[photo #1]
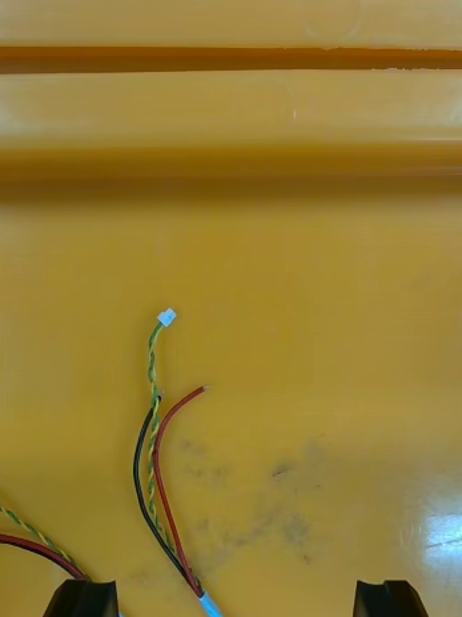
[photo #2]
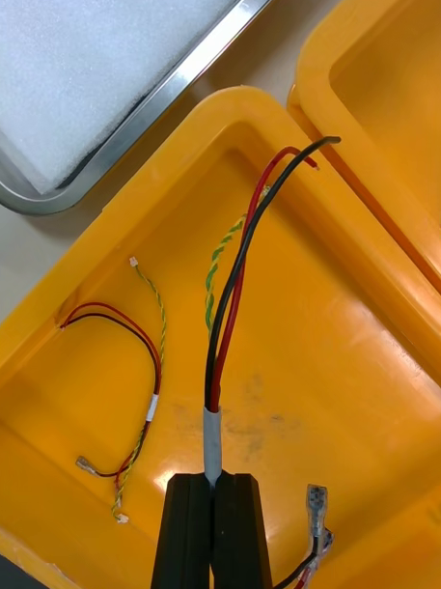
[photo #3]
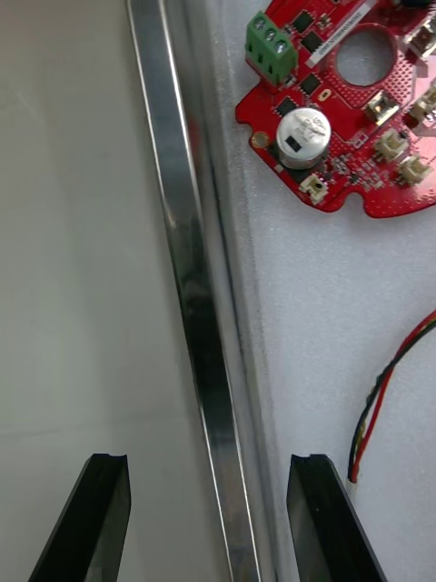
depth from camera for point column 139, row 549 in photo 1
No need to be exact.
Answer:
About 21 cm.
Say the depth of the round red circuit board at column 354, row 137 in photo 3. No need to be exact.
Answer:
Looks like 12 cm.
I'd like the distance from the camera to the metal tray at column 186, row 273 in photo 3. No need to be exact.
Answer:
Somewhere near 11 cm.
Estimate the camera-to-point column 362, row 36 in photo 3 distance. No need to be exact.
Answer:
It's about 12 cm away.
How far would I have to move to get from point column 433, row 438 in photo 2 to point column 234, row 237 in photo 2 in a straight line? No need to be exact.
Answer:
I get 22 cm.
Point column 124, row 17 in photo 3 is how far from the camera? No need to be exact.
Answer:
Roughly 13 cm from the viewpoint.
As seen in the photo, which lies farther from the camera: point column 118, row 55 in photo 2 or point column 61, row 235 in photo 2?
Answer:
Probably point column 61, row 235 in photo 2.
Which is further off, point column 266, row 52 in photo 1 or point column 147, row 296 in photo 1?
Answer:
point column 147, row 296 in photo 1
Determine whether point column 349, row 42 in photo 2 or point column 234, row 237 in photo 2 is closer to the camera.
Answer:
Point column 349, row 42 in photo 2 is nearer.
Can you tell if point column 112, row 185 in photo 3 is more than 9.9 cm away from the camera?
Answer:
Yes
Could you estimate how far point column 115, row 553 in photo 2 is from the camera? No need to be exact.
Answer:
28 cm from the camera.
